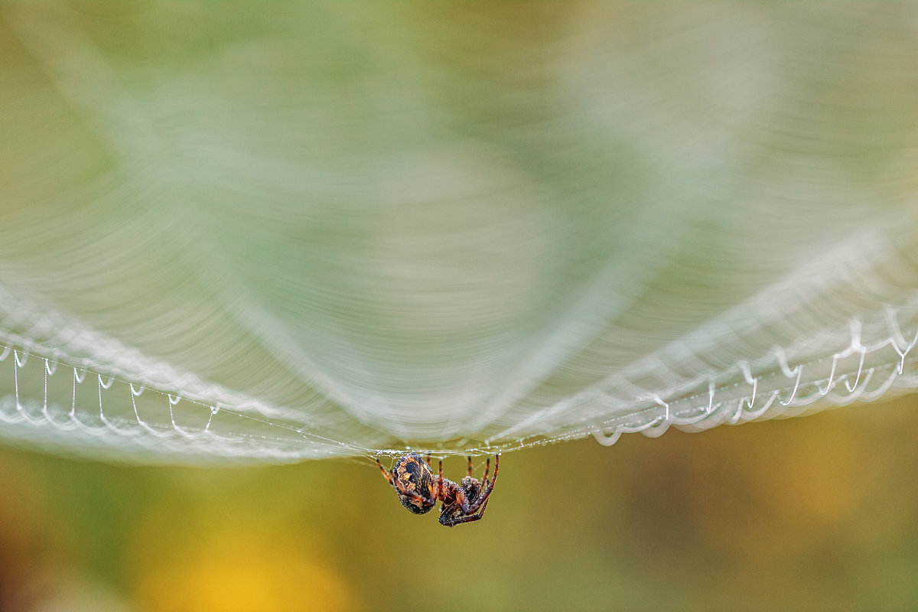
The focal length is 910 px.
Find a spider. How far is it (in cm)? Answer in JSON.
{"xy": [441, 489], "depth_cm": 10.6}
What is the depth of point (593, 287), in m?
0.083
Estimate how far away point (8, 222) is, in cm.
7.2
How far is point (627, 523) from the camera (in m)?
0.148
